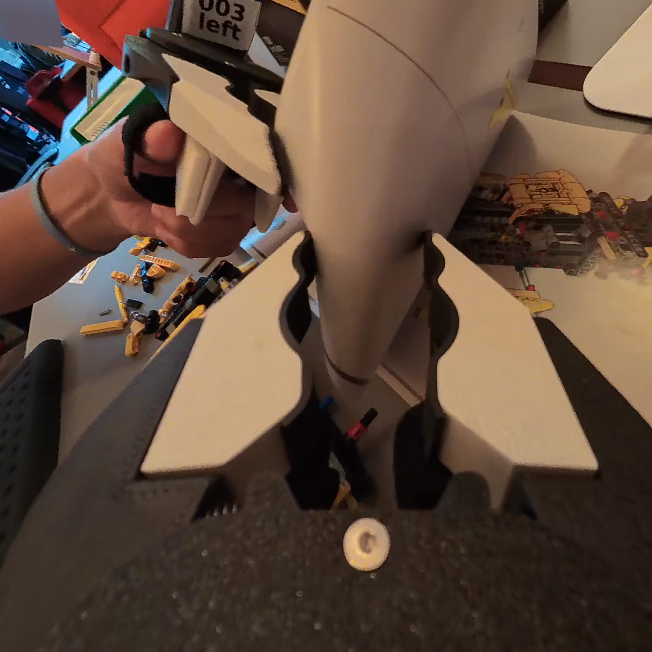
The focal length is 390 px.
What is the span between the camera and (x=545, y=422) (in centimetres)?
6.7

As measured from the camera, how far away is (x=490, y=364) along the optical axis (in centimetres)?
7.8

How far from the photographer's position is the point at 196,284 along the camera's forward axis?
1.131ft

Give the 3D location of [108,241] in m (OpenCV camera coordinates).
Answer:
(-0.157, -0.067, 0.305)

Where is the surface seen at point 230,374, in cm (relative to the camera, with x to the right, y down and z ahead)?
(-1.8, 0.9, 8.4)

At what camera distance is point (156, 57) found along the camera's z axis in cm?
15.9

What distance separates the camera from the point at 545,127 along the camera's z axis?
21.4cm

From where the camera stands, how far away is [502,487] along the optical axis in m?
0.065

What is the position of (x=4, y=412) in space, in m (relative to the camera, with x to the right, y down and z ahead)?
(-0.333, 0.082, 0.478)

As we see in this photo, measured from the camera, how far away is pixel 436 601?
4.8cm

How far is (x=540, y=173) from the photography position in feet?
0.673

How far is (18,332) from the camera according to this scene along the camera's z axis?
3.127m

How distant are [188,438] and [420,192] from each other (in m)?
0.102

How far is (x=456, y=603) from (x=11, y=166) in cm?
487.4

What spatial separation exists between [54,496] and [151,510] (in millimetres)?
16
